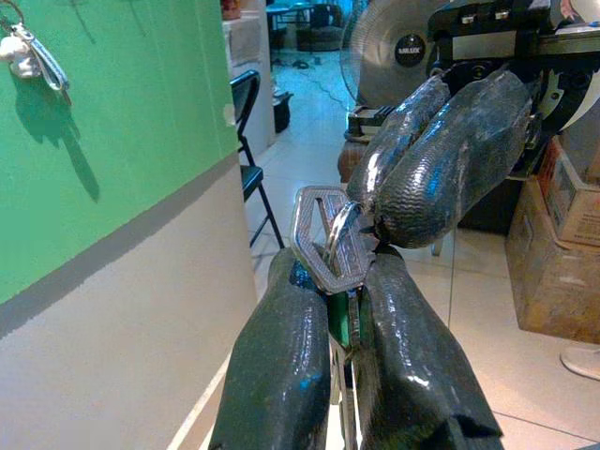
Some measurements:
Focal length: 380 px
How far is it from the surface at (566, 332) over to the surface at (541, 254)? Use a full sentence. The distance of the surface at (566, 332) from the surface at (541, 254) is about 241 mm.
What is the Euclidean distance between the surface at (239, 226) and the surface at (386, 50)? Use a full sentence. The actual distance between the surface at (239, 226) and the surface at (386, 50) is close to 777 mm.
Which of these two is further from the camera: the surface at (579, 382), the surface at (51, 347)? Use a full sentence. Of the surface at (579, 382) and the surface at (51, 347), the one with the larger depth is the surface at (579, 382).
